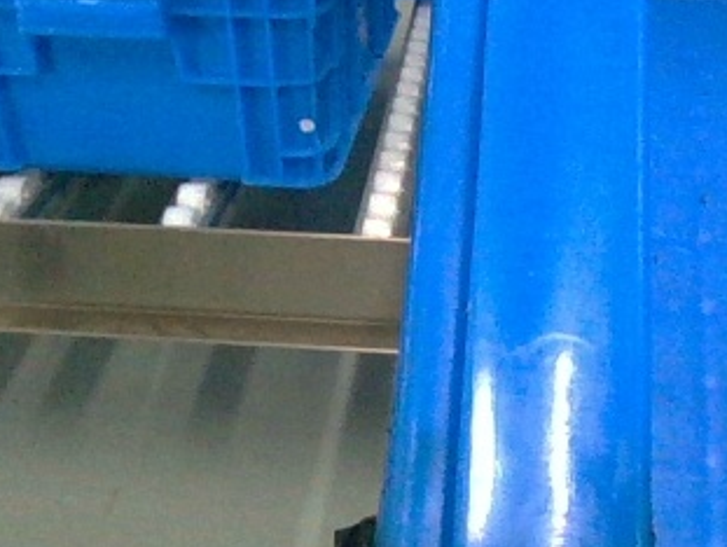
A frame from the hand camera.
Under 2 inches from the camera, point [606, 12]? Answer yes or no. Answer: no
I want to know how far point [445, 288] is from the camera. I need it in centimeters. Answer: Looks like 8.4 centimeters.
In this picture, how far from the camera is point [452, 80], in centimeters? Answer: The camera is 9.4 centimeters from point [452, 80].
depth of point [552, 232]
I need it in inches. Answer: It's roughly 3.2 inches from the lens.
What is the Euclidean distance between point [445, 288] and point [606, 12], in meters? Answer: Roughly 0.032 meters.
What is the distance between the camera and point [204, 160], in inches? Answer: It's about 27.8 inches away.
